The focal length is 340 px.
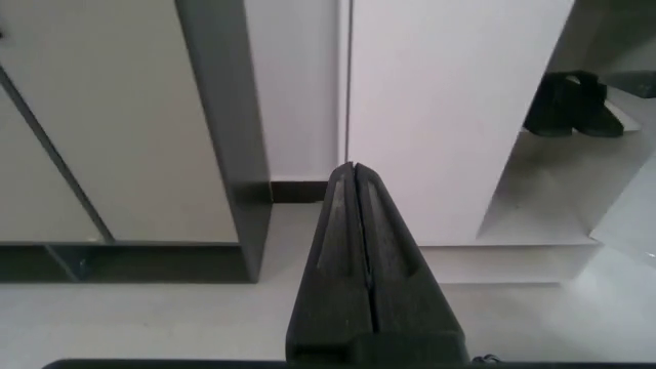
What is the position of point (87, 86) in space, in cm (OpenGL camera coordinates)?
(-25.2, 10.9, -35.0)

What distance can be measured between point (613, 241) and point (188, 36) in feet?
1.979

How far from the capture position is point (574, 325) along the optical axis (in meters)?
0.518

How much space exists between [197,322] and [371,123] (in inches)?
16.13

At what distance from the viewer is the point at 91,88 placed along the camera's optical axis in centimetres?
35.2

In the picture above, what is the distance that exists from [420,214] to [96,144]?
1.371 feet

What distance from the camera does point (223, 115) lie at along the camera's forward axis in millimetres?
410

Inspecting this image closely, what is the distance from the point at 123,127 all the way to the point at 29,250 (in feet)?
1.396

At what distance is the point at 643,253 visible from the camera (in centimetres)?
45.4

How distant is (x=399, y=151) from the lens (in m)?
0.401

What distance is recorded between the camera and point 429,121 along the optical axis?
0.375 m

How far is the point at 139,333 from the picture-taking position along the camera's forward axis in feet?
1.690

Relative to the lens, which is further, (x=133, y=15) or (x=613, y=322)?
(x=613, y=322)

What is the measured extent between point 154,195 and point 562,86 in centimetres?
57.9

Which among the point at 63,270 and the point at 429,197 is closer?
the point at 429,197

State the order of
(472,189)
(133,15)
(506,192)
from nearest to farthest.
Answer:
(133,15), (472,189), (506,192)

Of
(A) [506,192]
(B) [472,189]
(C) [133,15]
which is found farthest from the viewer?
(A) [506,192]

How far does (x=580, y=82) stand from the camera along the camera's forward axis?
18.48 inches

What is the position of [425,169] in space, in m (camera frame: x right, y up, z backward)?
(0.123, 0.026, -0.417)

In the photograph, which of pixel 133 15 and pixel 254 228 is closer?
pixel 133 15

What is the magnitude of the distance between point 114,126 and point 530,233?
0.583 metres

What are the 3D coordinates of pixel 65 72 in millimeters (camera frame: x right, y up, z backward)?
(-269, 121, -341)

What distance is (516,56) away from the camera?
0.331 m
